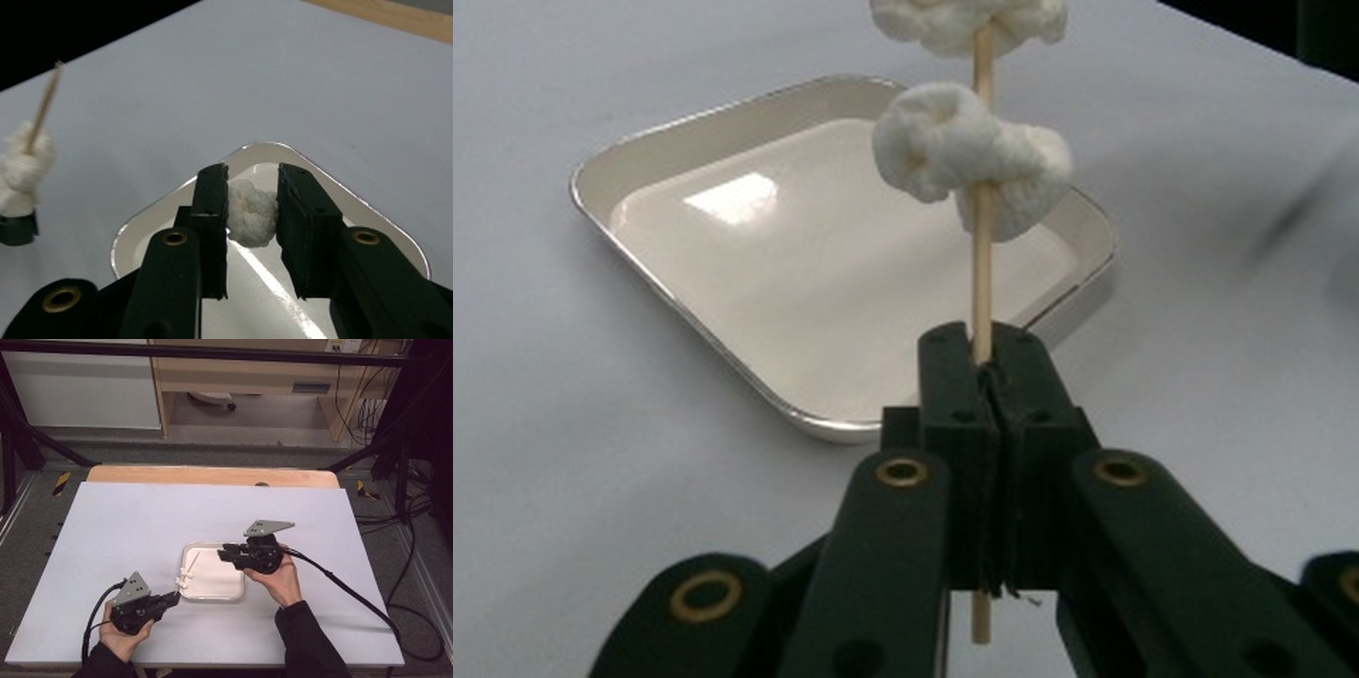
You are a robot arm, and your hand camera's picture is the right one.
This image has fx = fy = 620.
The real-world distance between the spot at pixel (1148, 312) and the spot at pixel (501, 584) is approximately 8 in.
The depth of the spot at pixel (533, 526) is 5 in.
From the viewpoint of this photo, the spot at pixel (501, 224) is 8 in away.
